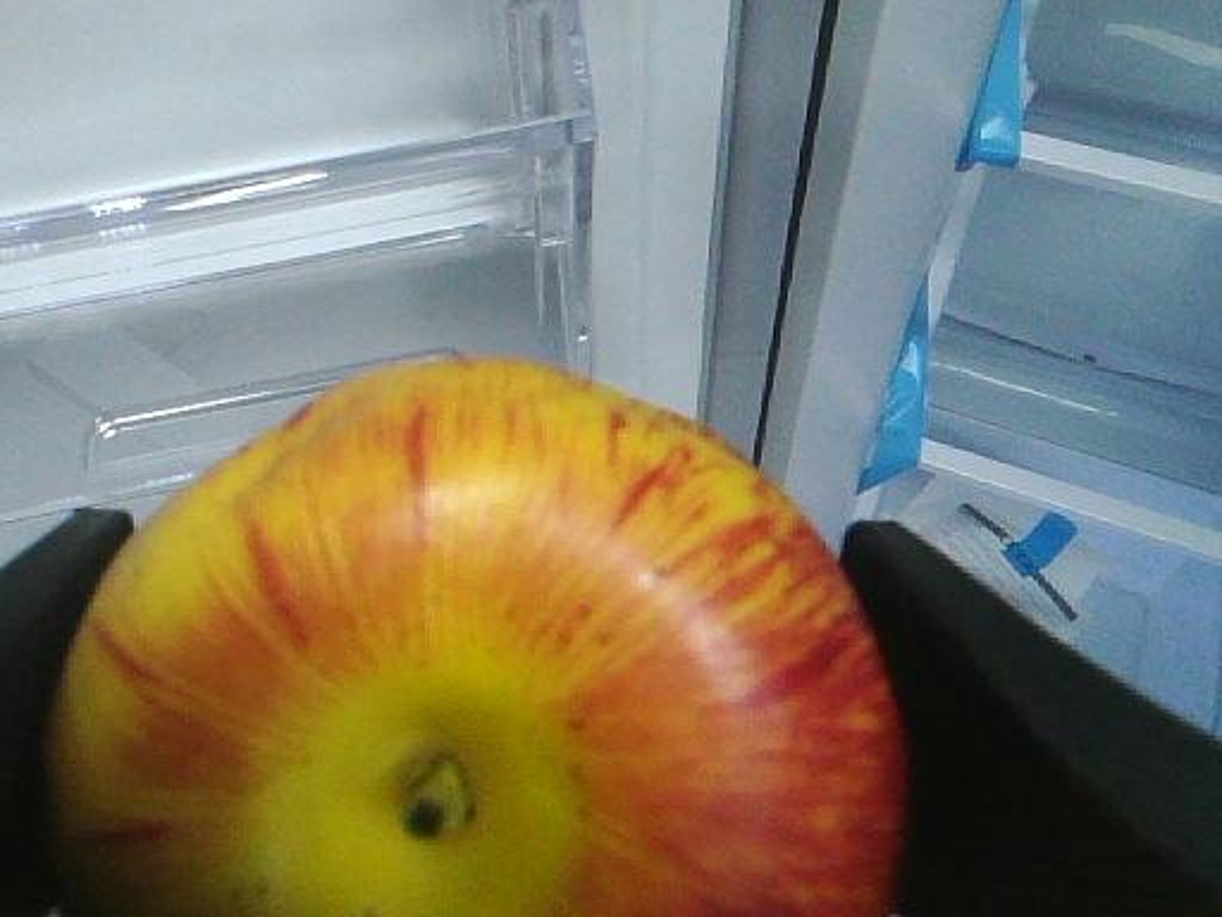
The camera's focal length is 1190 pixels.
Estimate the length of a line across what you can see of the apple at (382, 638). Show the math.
True size ≈ 6.3 cm
Opposite edges: (77, 638), (872, 638)
Size in the image = 872 - 77 = 795 px
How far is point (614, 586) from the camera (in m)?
0.103
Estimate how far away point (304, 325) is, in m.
0.271
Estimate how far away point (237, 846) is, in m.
0.068
